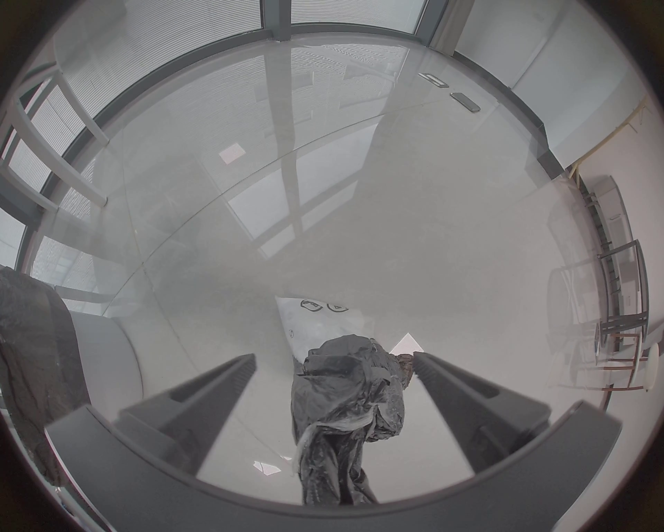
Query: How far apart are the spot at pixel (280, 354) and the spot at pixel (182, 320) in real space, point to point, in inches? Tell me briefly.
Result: distance from the spot at pixel (280, 354) to the spot at pixel (182, 320) is roughly 5.8in
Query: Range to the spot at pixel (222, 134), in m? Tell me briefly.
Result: From the viewpoint of this photo, the spot at pixel (222, 134) is 0.285m away.
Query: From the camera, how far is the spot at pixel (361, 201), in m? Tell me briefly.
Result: Seen from the camera, the spot at pixel (361, 201) lies at a depth of 0.266m.
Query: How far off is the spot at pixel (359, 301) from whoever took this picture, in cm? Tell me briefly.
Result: The distance between the lens and the spot at pixel (359, 301) is 22.7cm.
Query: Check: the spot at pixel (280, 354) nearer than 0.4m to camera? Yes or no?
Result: yes
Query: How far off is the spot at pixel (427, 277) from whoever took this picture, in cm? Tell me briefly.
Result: In camera coordinates, the spot at pixel (427, 277) has a depth of 24.6cm.
